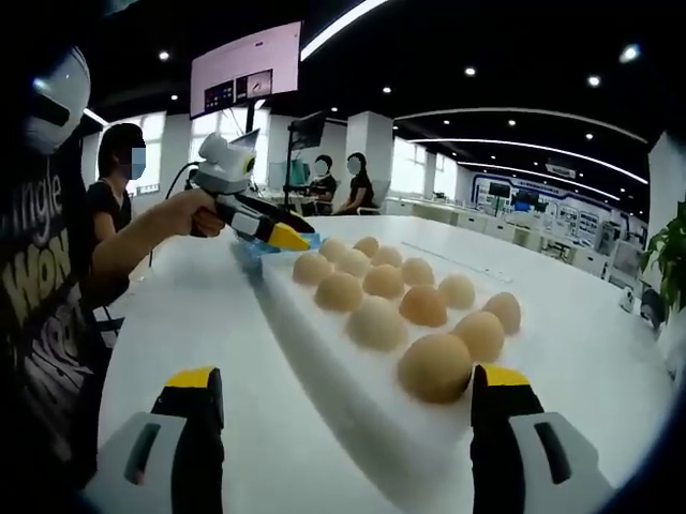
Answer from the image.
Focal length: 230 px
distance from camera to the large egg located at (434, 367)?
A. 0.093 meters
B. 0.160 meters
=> A
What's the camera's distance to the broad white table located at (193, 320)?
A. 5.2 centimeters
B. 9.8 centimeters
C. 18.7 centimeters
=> C
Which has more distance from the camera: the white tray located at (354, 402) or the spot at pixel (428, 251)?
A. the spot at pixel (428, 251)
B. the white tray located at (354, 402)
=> A
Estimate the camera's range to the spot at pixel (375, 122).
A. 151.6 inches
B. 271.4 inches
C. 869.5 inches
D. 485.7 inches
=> A
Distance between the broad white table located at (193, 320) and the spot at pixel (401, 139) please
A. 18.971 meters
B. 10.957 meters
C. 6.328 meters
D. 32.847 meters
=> C
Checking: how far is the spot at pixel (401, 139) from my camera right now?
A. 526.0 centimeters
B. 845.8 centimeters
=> A
